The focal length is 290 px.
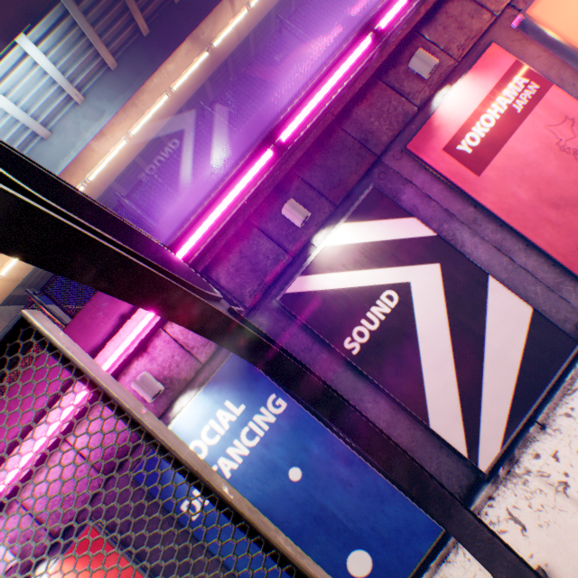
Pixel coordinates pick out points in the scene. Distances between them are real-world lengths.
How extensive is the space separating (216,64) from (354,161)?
11.5 meters

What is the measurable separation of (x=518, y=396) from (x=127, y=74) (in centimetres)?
1495

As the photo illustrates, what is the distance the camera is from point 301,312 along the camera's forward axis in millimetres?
4883

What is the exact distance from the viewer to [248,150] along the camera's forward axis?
5355 millimetres

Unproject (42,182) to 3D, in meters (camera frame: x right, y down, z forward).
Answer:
(-2.02, -0.87, 2.37)

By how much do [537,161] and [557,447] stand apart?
15.3 ft

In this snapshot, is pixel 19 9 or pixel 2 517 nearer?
pixel 2 517

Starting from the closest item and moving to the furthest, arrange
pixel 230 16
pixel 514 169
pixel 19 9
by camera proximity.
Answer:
pixel 514 169 < pixel 19 9 < pixel 230 16

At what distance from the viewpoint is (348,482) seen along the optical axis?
4598 millimetres

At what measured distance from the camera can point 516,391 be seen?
15.4 feet

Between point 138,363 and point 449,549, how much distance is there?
578 cm

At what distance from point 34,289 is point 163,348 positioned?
15245 millimetres

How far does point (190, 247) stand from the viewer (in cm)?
408

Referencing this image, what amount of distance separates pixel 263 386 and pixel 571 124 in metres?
7.09

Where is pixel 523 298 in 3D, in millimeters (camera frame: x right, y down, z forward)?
(4042, 164, 4984)

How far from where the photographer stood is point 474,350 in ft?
15.6

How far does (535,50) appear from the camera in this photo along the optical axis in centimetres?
546

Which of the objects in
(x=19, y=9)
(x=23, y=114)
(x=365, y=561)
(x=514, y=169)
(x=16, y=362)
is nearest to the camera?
(x=16, y=362)

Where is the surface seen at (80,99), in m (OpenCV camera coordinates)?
(-7.53, -6.84, 10.45)

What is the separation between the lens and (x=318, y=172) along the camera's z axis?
524cm

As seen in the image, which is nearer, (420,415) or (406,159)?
(420,415)

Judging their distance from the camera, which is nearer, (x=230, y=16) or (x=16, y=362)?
(x=16, y=362)

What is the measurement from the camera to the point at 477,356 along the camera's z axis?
15.6ft
